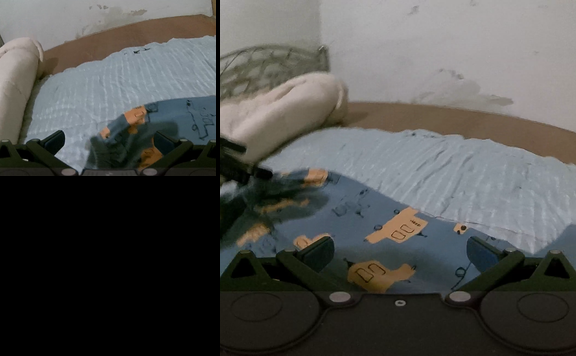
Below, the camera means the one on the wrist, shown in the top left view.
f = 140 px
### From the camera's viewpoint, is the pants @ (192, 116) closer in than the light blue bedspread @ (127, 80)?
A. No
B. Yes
B

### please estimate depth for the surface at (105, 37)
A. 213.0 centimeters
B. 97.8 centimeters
B

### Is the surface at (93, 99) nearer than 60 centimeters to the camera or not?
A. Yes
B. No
A

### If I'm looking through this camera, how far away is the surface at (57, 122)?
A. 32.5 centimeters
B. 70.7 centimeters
A

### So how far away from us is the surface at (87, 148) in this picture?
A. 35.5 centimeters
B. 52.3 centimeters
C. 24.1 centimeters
C

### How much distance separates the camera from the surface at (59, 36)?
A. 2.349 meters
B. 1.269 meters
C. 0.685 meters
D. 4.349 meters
B

